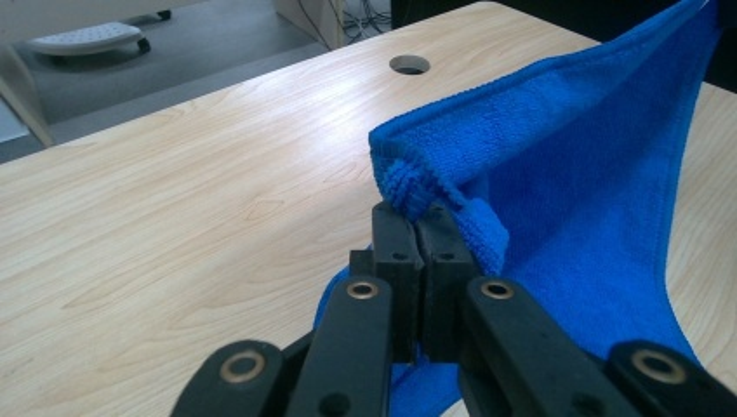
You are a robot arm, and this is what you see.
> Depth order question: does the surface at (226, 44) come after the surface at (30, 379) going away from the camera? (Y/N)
Y
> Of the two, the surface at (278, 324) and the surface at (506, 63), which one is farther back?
That would be the surface at (506, 63).
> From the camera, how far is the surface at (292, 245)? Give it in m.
Estimated at 0.273 metres.
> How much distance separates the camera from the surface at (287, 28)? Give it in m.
It's 1.813 metres away.
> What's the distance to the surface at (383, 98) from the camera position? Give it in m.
Looks like 0.402 metres.
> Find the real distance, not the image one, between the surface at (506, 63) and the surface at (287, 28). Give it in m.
Close to 1.620 metres.
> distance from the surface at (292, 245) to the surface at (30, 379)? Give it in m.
Estimated: 0.163 metres.
